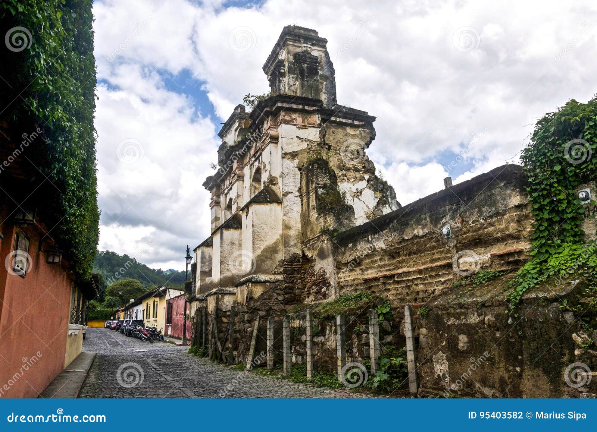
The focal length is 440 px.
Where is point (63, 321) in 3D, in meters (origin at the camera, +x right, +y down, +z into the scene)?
(-5.55, 2.51, 10.43)

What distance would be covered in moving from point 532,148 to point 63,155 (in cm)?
587

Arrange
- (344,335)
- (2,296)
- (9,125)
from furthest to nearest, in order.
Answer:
(344,335) > (2,296) > (9,125)

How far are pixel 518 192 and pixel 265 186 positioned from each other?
8.93 m

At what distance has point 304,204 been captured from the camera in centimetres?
1365

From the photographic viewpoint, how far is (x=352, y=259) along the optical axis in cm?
1037

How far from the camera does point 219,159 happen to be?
77.2 feet

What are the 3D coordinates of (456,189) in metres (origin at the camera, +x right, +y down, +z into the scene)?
(2.62, -0.45, 7.32)

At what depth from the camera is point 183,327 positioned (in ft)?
91.8

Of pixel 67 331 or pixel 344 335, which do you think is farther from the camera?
pixel 67 331

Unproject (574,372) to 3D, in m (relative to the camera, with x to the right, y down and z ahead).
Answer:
(2.82, 1.60, 4.52)

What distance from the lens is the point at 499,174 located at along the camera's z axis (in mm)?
6520

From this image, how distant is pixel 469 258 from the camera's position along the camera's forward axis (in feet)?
22.8

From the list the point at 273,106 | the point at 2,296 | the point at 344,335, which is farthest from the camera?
the point at 273,106

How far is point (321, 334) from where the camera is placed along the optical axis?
957 centimetres

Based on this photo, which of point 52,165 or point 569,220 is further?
point 569,220

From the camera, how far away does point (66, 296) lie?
1093 cm

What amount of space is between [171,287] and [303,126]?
3261 cm

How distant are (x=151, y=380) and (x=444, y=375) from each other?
6.72 m

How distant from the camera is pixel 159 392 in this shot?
822cm

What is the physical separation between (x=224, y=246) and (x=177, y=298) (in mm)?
20472
